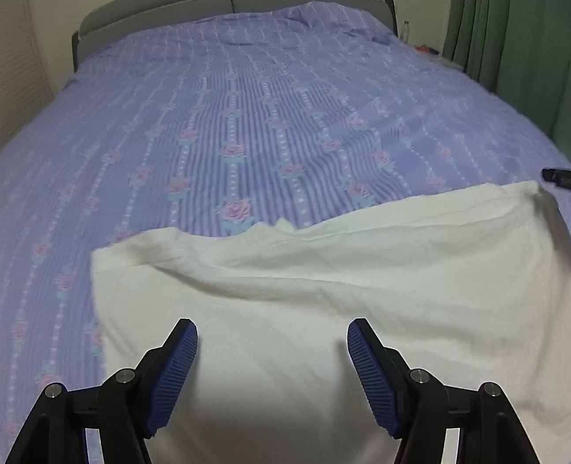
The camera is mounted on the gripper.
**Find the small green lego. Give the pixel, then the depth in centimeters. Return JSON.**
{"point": null, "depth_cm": null}

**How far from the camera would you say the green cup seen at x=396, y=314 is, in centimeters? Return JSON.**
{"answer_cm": null}

**Give a pixel on the bed, and its distance along the optical axis in centimeters. Return JSON.**
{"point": [210, 130], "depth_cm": 26.9}

**Point to the white garment. Return JSON.**
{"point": [341, 298]}

